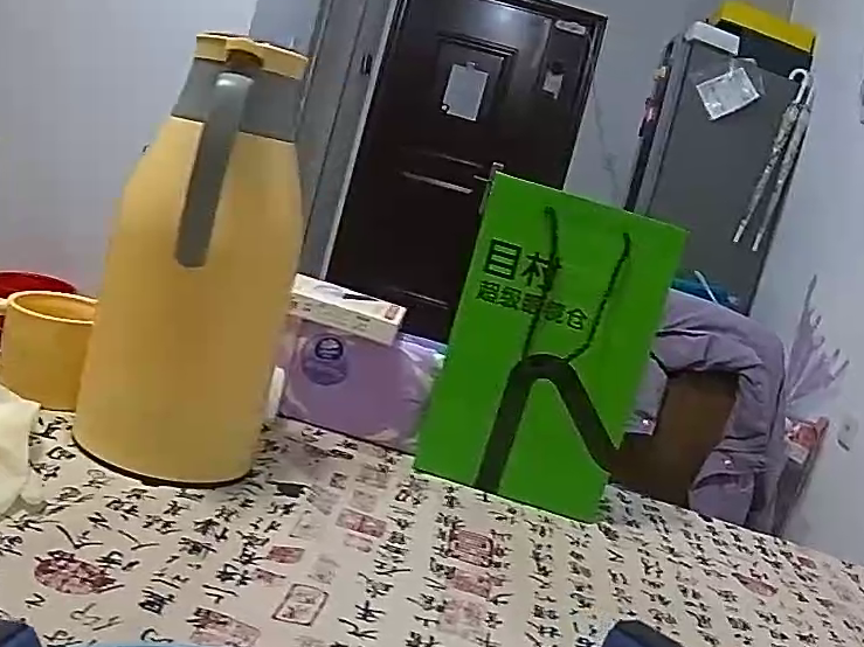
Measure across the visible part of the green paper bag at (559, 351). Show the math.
True size ≈ 17.3 cm
Endpoints: (455, 320), (640, 376)
Apparent size = √((640 - 455)² + (376 - 320)²) = 193 px
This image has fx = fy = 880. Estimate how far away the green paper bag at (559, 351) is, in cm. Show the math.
Distance from the camera = focal length × true size / apparent size = 880 × 17.3 / 193 = 78.9 cm
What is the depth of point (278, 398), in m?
0.78
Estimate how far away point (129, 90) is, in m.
2.91
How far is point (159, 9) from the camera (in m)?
2.82
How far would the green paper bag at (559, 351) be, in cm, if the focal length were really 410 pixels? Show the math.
Distance from the camera = focal length × true size / apparent size = 410 × 17.3 / 193 = 36.8 cm
